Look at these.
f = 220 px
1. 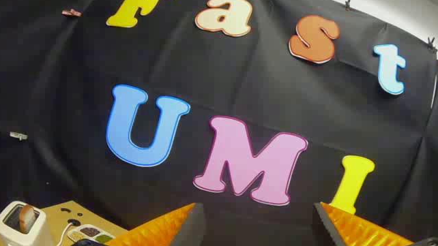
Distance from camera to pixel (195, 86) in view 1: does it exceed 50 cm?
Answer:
yep
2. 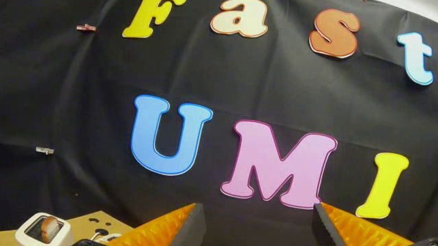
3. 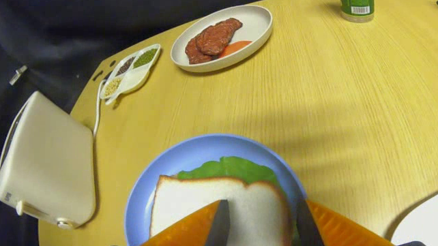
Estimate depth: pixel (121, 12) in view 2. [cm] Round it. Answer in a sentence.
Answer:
The z-distance from the camera to pixel (121, 12) in view 2 is 106 cm.
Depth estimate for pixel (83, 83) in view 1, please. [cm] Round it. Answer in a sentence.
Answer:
Measured from the camera, pixel (83, 83) in view 1 is 89 cm away.
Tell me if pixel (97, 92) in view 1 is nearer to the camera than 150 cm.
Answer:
yep
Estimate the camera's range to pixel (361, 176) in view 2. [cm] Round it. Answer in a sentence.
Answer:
Looking through the camera, pixel (361, 176) in view 2 is about 64 cm away.
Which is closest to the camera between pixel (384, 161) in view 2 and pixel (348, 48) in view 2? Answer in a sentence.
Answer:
Between pixel (384, 161) in view 2 and pixel (348, 48) in view 2, the one that comes first in depth is pixel (384, 161) in view 2.
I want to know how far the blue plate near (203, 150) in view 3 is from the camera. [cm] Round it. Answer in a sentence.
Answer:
The blue plate near (203, 150) in view 3 has a depth from the camera of 24 cm.
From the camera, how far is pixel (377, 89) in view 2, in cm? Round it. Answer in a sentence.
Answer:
The distance from the camera to pixel (377, 89) in view 2 is 66 cm.
